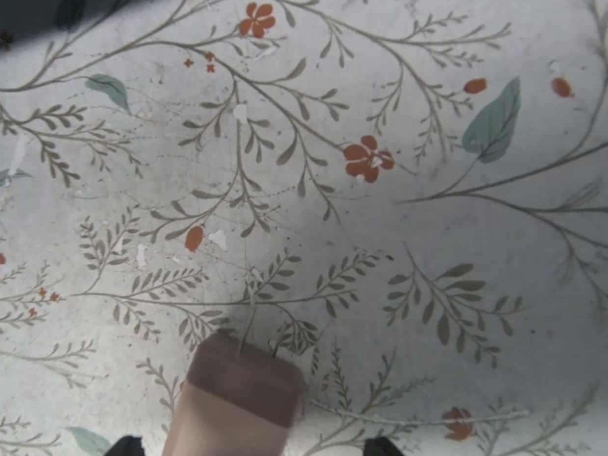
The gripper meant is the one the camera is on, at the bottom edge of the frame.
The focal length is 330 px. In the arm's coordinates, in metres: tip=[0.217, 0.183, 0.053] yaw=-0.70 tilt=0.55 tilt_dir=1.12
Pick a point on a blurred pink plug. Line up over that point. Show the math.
Blurred pink plug: at (233, 420)
Spot straight below the gripper: (268, 429)
Gap right in the picture ≈ -0.011 m
Gap up in the picture ≈ 0.002 m
Picture right, in the arm's axes = (cos(yaw), sin(yaw)) = (cos(-0.70), sin(-0.70)) = (0.765, -0.644)
Picture up, in the arm's axes = (-sin(yaw), cos(yaw)) = (0.644, 0.765)
Move = gap right × picture right + gap up × picture up = -0.011 × (0.765, -0.644) + 0.002 × (0.644, 0.765) = (-0.007, 0.009) m
New position = tip + move = (0.217, 0.183) + (-0.007, 0.009) = (0.210, 0.192) m
Length of the move = √((-0.007)² + 0.009²) = 0.011 m
Lined up before the move (within 0.02 m)? 0.011 < 0.02, so yes
